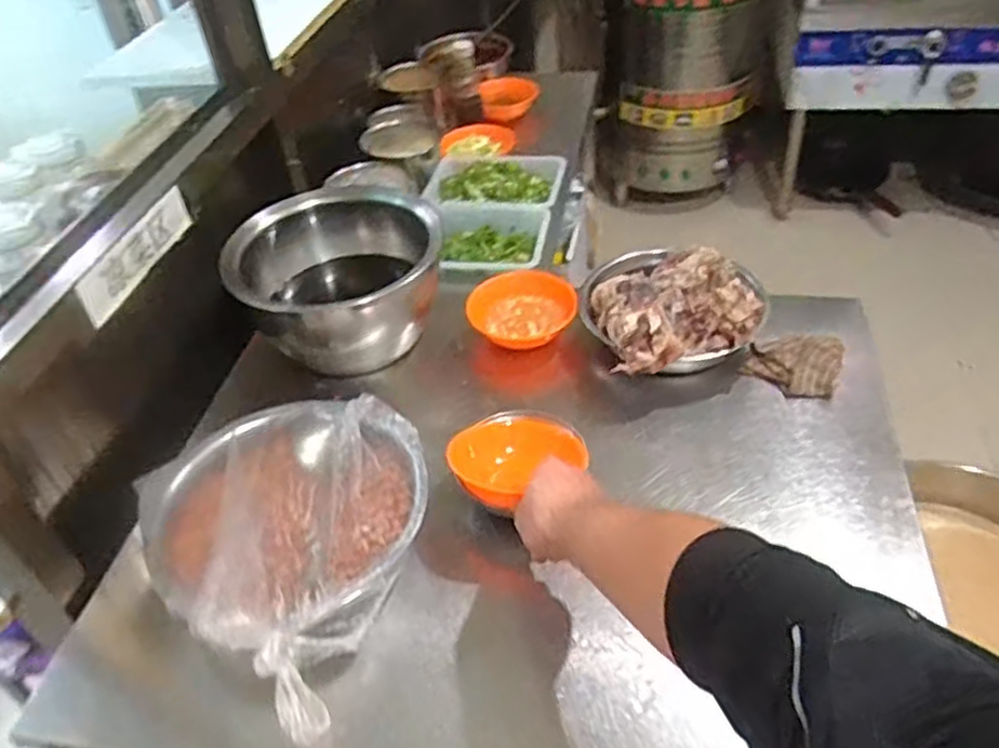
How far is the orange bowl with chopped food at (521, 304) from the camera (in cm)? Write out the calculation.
Opposite edges: (464, 309), (577, 309)
True span ≈ 15.9 cm
Apparent span = 577 - 464 = 113 px
Focal length ≈ 780 px
Distance from the camera = focal length × true span / apparent span = 780 × 15.9 / 113 = 109.8 cm
